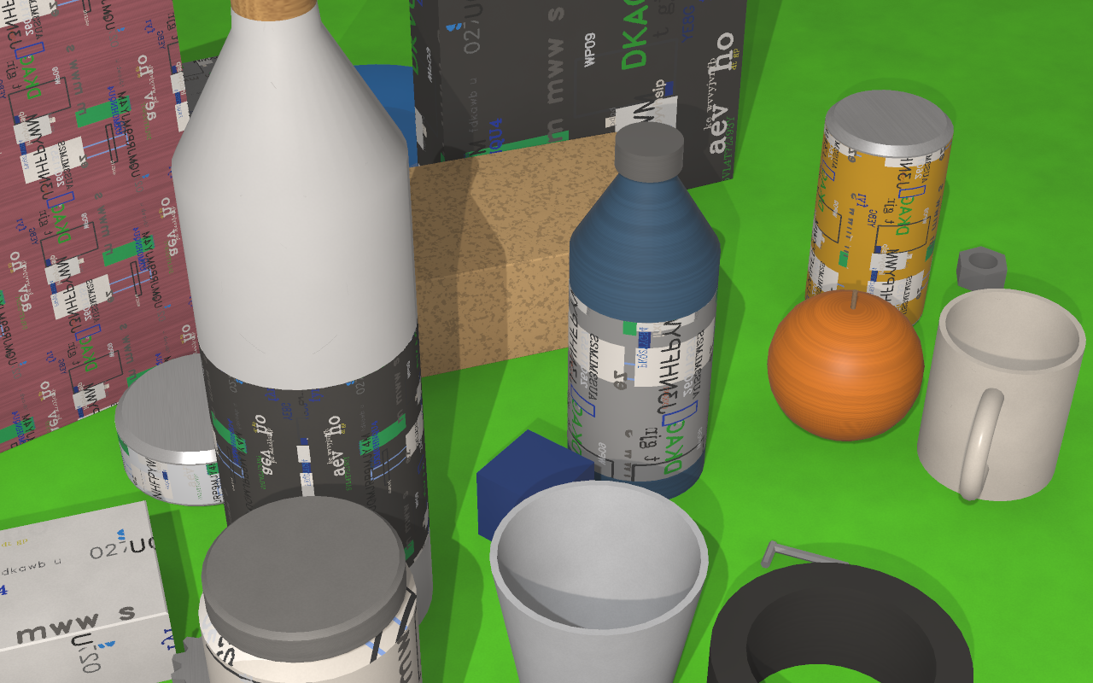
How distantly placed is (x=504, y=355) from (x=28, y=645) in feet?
1.013

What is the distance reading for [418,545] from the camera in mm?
729

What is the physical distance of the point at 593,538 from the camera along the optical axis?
2.355 feet

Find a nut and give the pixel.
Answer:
[981,269]

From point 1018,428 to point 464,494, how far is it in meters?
0.266

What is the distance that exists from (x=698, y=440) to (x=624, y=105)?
25.6 centimetres

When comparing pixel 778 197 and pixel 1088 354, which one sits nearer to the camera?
pixel 1088 354

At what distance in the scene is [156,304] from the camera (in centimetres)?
86.0

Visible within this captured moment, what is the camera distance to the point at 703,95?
1.006m

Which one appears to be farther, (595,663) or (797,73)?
(797,73)

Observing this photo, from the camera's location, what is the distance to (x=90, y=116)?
30.81 inches

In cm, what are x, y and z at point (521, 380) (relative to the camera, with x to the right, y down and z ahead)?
(-1.3, 2.1, 89.4)

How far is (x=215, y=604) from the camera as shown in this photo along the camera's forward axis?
0.588 meters

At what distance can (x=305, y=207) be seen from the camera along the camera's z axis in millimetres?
595

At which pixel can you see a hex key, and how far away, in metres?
(793, 553), 0.786 metres

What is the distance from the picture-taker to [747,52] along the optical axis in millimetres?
1188

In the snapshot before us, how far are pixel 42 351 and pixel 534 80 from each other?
311mm

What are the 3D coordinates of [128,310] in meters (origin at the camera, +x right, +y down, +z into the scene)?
(-0.212, -0.016, 0.851)

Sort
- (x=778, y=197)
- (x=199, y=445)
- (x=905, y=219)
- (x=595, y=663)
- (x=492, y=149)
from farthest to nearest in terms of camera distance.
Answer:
(x=778, y=197) → (x=492, y=149) → (x=905, y=219) → (x=199, y=445) → (x=595, y=663)
